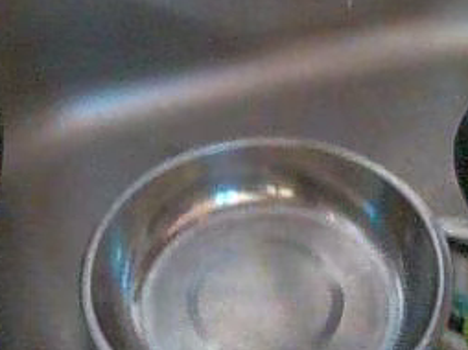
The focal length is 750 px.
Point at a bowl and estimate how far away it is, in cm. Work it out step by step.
Position in the image: (266, 282)
Opposite edges: (81, 287), (450, 287)
Span in the image = 450 - 81 = 369 px
Actual span ≈ 16.2 cm
Distance = focal length · actual span / span in the image = 750 · 16.2 / 369 = 32.9 cm
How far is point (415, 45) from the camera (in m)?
0.487
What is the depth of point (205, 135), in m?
0.440
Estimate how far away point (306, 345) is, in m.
0.330
